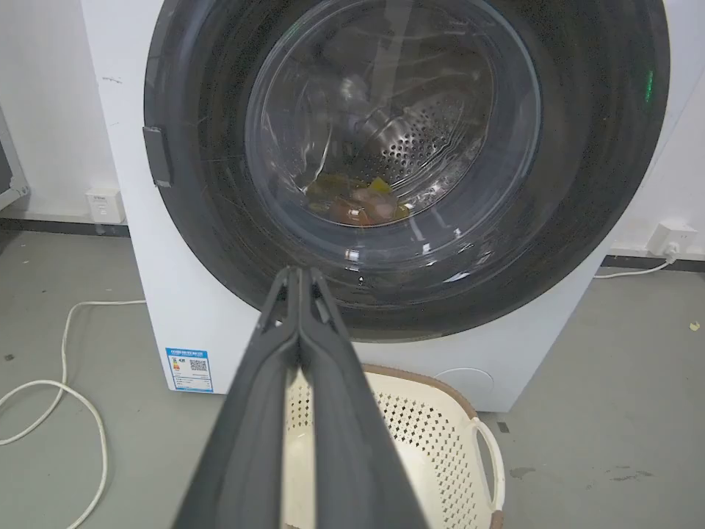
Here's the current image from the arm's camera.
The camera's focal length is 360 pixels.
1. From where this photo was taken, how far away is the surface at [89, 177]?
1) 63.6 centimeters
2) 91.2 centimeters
2
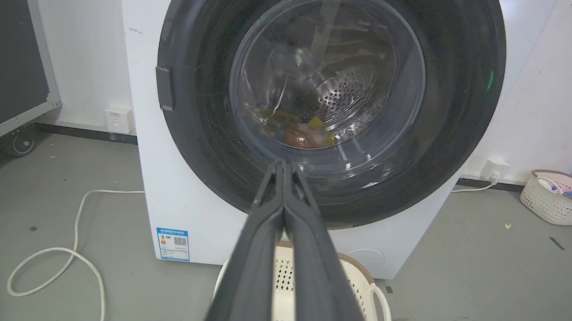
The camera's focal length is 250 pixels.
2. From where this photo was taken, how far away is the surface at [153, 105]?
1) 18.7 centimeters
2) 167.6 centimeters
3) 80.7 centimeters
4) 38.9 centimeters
4
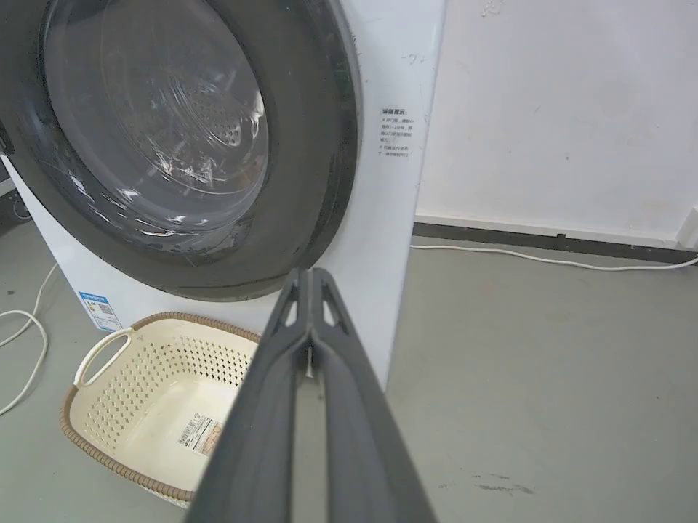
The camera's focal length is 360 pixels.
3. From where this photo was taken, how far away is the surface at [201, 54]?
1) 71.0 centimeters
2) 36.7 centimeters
2
